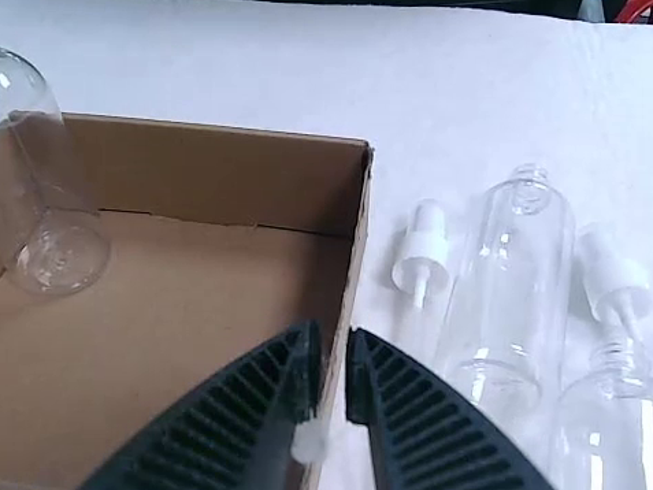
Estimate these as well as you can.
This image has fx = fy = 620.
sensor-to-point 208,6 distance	45.3 centimeters
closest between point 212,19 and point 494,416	Point 494,416
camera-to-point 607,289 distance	24.4 centimeters
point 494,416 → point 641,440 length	5.0 centimeters
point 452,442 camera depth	9.6 centimeters
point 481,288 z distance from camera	25.9 centimeters
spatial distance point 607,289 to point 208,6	34.5 centimeters
